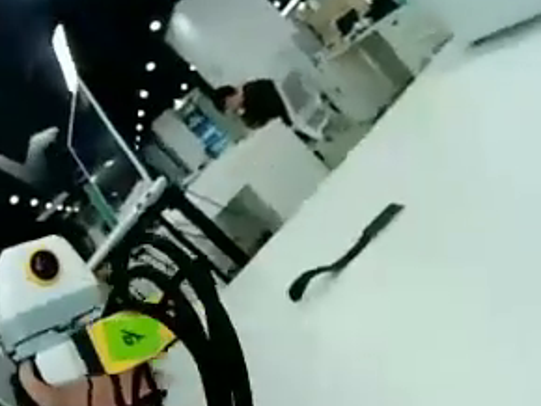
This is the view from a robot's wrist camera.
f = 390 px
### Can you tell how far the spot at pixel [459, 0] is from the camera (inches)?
around 21.8 inches

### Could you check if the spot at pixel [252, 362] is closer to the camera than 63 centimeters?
yes

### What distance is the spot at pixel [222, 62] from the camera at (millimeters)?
around 4714 millimeters

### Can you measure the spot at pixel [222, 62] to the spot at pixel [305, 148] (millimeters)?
around 2984 millimeters

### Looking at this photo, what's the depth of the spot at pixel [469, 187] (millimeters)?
around 318 millimeters

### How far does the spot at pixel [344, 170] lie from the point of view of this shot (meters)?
around 0.626 meters

